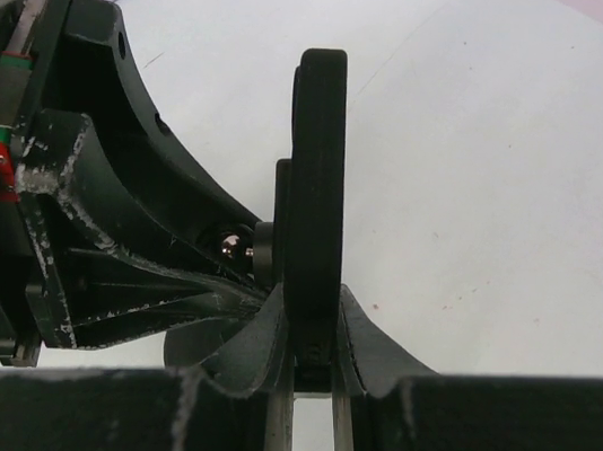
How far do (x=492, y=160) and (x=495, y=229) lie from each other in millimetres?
76

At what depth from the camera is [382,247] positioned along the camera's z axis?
15.12 inches

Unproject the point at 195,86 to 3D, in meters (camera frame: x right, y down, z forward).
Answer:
(-0.107, -0.142, 0.458)

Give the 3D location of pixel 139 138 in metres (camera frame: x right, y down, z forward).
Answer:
(-0.051, -0.027, 0.142)

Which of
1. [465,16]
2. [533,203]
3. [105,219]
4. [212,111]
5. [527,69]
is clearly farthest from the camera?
[465,16]

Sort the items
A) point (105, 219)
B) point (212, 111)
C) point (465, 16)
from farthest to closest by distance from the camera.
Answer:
point (465, 16) → point (212, 111) → point (105, 219)

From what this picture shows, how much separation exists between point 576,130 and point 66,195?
1.608 feet

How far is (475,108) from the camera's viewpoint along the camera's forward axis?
456 millimetres

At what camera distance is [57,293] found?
0.461 feet

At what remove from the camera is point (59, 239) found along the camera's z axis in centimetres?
12.6

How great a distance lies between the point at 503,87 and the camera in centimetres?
47.0

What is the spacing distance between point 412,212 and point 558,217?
139 mm

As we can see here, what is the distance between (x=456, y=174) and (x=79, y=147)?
1.226ft

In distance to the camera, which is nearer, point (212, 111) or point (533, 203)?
point (533, 203)

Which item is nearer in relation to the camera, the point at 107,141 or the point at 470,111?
the point at 107,141

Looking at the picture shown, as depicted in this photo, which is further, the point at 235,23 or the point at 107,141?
the point at 235,23

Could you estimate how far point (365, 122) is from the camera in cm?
44.4

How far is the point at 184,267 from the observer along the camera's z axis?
0.16m

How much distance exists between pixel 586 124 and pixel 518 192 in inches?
4.84

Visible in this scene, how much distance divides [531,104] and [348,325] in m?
0.45

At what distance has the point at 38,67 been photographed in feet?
0.37

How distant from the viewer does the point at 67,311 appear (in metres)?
0.15

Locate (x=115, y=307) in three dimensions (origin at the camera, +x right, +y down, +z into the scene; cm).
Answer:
(-6.7, 3.0, 16.1)
